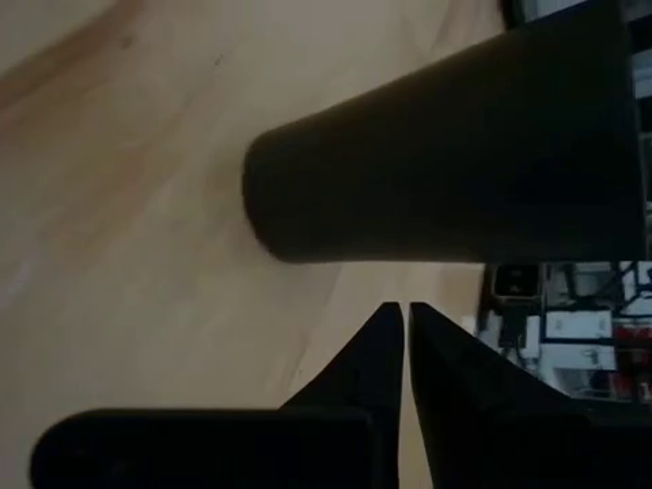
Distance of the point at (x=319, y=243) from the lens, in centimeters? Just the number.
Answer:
16.5
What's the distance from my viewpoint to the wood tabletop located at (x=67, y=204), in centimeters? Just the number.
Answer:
12.3
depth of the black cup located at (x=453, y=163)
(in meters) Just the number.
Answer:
0.118
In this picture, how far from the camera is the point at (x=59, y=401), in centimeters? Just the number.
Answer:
11.7
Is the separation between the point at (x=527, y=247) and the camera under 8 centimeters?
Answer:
no
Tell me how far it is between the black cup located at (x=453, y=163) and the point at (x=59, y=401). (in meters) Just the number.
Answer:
0.120
